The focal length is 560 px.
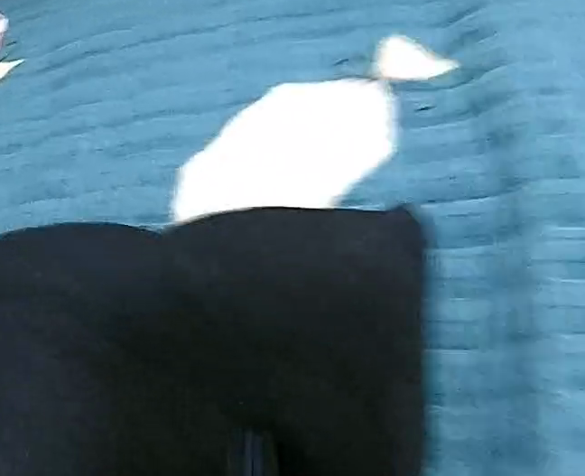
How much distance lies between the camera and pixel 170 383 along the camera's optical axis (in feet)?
0.553

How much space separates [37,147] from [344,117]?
146 mm

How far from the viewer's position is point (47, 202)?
22.9cm

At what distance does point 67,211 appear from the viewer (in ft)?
0.735

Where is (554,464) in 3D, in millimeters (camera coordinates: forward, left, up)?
(143, -80, -65)

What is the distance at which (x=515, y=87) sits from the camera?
0.204 m

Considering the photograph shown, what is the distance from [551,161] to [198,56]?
0.160 meters

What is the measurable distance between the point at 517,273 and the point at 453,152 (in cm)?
5.2

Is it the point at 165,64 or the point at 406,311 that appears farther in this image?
the point at 165,64

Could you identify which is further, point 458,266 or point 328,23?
point 328,23

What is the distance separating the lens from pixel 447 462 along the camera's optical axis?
151 mm

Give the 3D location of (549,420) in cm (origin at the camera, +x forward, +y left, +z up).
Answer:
(14.9, -7.9, -5.3)

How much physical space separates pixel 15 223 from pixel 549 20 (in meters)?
0.256

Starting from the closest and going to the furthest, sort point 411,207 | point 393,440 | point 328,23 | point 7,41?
1. point 393,440
2. point 411,207
3. point 328,23
4. point 7,41

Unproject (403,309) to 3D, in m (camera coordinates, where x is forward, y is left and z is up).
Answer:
(0.167, -0.034, -0.021)

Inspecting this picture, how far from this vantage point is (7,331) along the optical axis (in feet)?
0.609

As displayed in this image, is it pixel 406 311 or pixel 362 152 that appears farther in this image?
pixel 362 152

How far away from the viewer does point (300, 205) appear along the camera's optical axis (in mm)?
200

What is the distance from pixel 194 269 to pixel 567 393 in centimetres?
12.7

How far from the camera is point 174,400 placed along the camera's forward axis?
0.165 metres

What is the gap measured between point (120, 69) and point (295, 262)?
0.149 m

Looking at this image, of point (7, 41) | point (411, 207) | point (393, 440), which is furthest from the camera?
point (7, 41)

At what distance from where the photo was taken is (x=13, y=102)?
0.875ft
